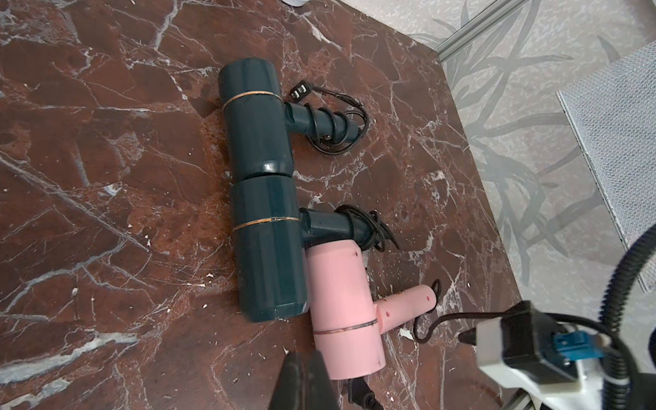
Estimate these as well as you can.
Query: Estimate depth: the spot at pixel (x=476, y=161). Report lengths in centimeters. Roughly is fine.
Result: 81 centimetres
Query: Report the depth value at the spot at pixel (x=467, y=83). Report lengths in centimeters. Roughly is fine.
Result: 82 centimetres
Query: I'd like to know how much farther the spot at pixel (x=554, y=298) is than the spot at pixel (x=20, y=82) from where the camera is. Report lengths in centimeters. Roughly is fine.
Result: 47 centimetres
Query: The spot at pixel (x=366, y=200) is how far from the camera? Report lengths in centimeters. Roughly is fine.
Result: 46 centimetres
